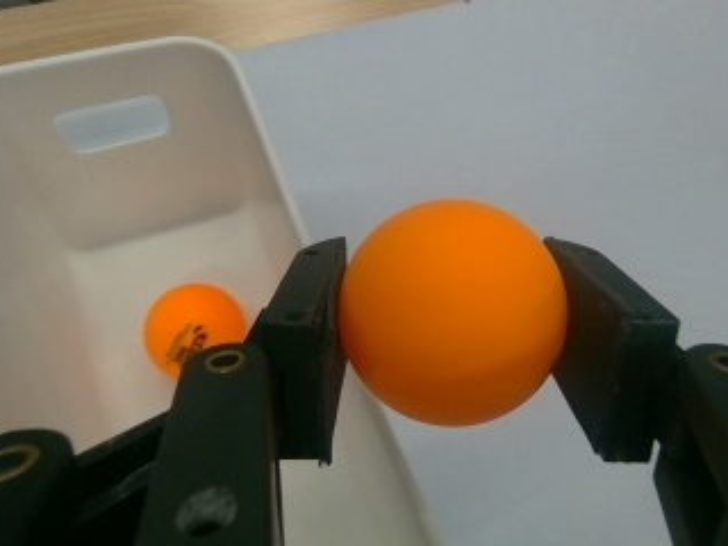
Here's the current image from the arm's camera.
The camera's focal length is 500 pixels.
Query: Say the depth of the point at (629,71). Use inches. Number only.
Result: 13.1
Query: What distance is the point at (294,83) from the camera at in inches? Number only.
Result: 12.2
Query: What's the camera depth reading for the point at (692,294) in inches? Number only.
Result: 10.4
Query: What depth would a depth sensor at the camera report for the point at (715,130) in inches? Number only.
Result: 12.5
Query: Say which is nearer to the lens: the point at (515,524) or the point at (428,333).
Result: point at (428,333)
Query: Give the 3D distance separating the point at (629,71) and the point at (428,333). Use inches. Number only.
Result: 13.6
Query: Would you say the point at (590,340) lies more than 2 inches from where the camera is?
Result: Yes.
